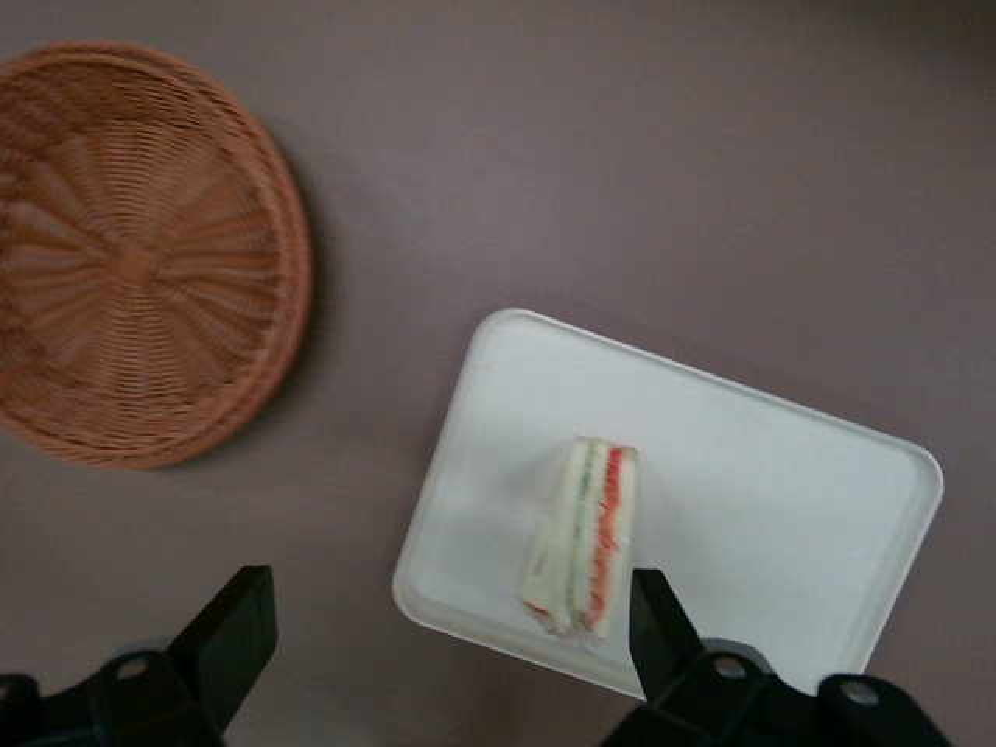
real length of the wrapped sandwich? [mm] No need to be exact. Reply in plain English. The object referred to as the wrapped sandwich is roughly 149 mm long.
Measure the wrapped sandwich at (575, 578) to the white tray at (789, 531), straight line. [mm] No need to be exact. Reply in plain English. From the wrapped sandwich at (575, 578) to the white tray at (789, 531) it is 176 mm.
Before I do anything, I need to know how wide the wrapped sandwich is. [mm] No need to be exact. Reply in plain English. The breadth of the wrapped sandwich is about 69 mm.
